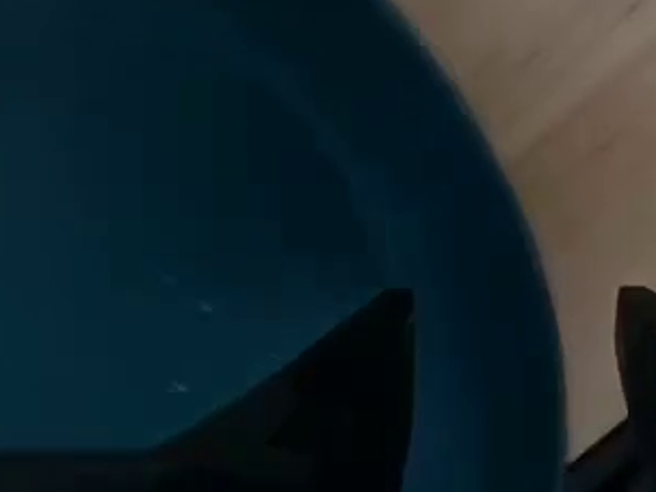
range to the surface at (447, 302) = 130 mm
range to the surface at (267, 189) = 126 mm
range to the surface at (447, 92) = 116 mm
